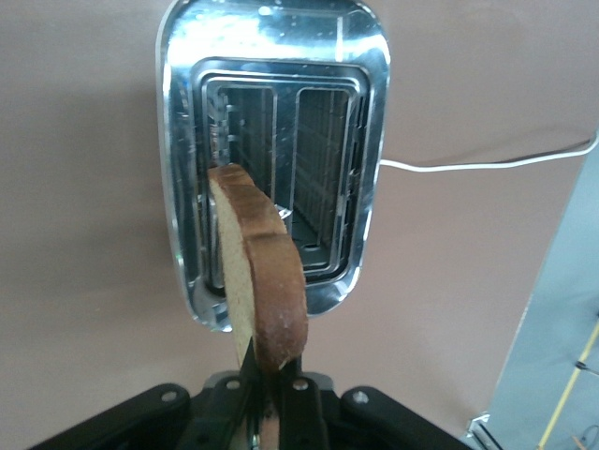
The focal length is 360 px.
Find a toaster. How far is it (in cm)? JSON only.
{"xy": [272, 149], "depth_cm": 24.3}
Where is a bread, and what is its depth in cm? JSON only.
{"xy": [255, 281], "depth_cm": 12.6}
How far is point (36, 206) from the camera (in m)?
0.372
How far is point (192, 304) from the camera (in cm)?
27.2
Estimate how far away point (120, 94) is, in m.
0.355
